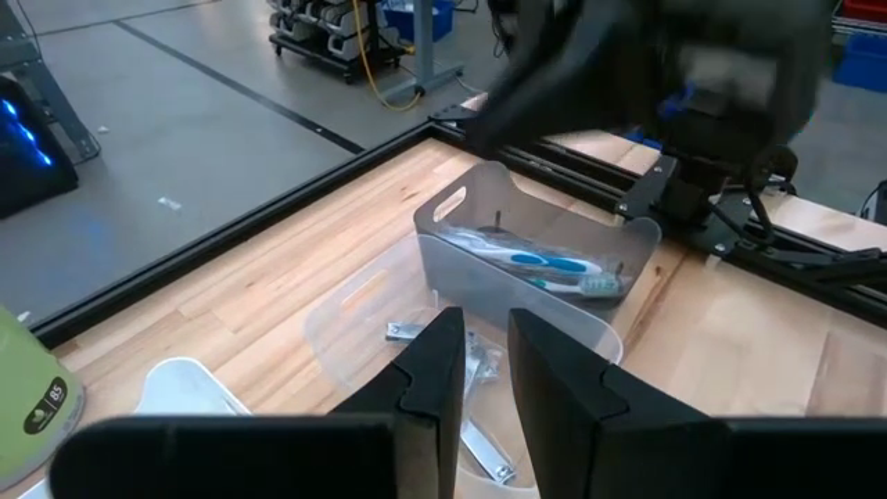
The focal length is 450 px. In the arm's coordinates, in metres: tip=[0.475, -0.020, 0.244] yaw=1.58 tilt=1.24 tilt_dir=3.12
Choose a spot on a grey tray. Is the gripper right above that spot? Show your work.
Grey tray: pixel (611, 297)
Going straight down, the gripper lands: below the image
Error right in the image: about 0.155 m
Error up in the image: about 0.225 m
Image right, in the arm's axes = (cos(yaw), sin(yaw)) = (cos(1.58), sin(1.58)) = (-0.009, 1.000)
Image up, in the arm's axes = (-sin(yaw), cos(yaw)) = (-1.000, -0.009)
Move = error right * image right + error up * image up = 0.155 * (-0.009, 1.000) + 0.225 * (-1.000, -0.009) = (-0.226, 0.153) m
Target = tip + move = (0.475, -0.020) + (-0.226, 0.153) = (0.249, 0.133) m
Length of the move = sqrt((-0.226)^2 + 0.153^2) = 0.273 m
Lined up (within 0.02 m)? 0.273 >= 0.02, so no
